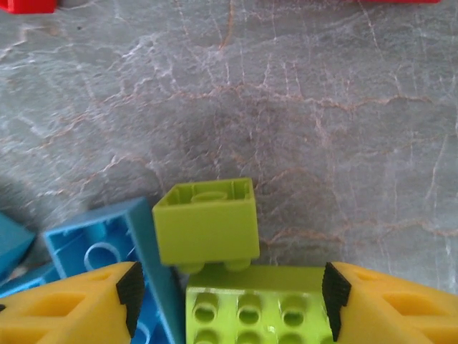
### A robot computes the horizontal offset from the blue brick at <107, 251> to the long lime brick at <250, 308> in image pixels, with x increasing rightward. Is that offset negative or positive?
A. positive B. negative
A

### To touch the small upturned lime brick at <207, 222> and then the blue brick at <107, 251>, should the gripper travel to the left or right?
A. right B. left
B

